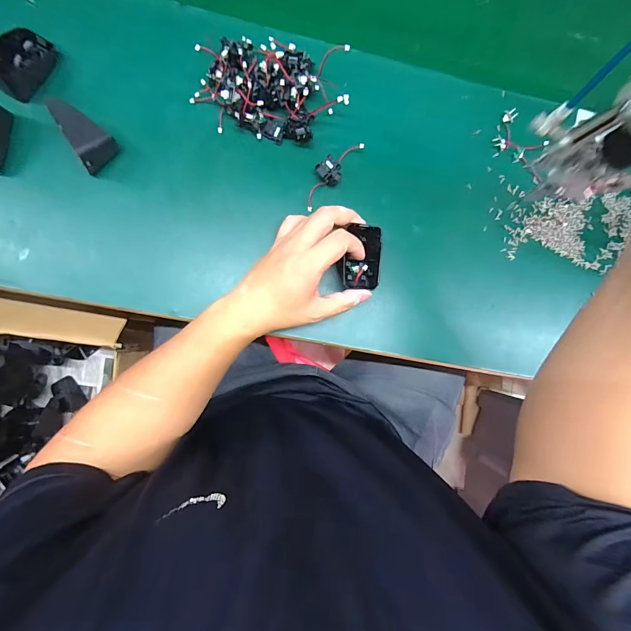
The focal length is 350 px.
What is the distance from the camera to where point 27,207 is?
0.381 m

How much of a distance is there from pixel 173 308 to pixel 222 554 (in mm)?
269

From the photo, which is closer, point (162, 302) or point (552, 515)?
point (552, 515)

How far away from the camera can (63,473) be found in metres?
0.307

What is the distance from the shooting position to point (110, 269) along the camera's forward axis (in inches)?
15.63

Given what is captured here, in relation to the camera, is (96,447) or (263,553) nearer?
(263,553)

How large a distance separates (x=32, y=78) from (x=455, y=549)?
0.576 m

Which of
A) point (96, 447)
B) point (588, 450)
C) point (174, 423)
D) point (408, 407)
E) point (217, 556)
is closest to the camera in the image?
point (217, 556)

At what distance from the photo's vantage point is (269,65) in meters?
0.382

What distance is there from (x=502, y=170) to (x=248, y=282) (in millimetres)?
337

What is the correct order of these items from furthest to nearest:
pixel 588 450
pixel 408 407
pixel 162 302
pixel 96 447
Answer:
pixel 408 407, pixel 162 302, pixel 96 447, pixel 588 450

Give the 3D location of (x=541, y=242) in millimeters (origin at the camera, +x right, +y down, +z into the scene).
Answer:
(278, -90, 436)

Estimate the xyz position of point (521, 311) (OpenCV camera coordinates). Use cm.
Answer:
(24.7, -0.5, 42.5)

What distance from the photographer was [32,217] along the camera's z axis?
38.2 cm

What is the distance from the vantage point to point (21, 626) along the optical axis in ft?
0.587

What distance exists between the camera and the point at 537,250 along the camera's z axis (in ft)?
1.434

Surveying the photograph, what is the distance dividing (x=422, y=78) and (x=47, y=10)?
0.419 meters

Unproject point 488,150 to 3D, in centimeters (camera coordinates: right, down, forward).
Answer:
(21.0, -20.0, 43.0)

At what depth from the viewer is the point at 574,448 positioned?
0.891 ft

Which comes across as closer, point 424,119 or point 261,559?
point 261,559

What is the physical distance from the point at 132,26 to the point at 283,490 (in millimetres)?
500

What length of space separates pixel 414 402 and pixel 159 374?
37.3 centimetres

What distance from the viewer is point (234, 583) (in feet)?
0.644
